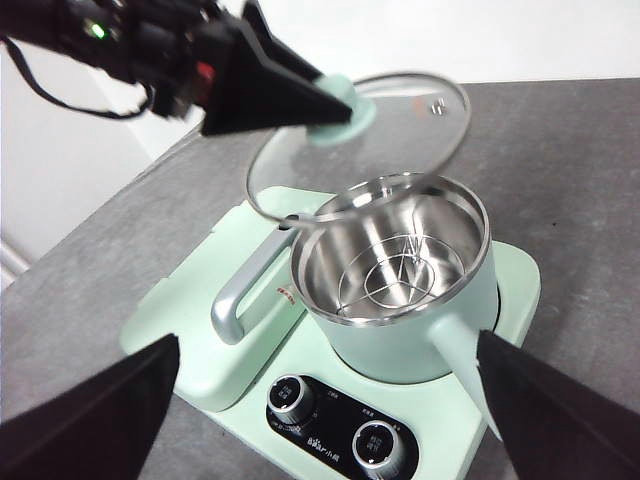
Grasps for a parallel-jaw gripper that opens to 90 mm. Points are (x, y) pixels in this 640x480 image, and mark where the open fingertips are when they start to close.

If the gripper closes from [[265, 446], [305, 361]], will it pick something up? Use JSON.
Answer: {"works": false, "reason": "blocked"}

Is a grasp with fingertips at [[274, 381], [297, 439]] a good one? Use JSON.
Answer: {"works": true}

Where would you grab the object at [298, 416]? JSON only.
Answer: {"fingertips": [[265, 377], [325, 432]]}

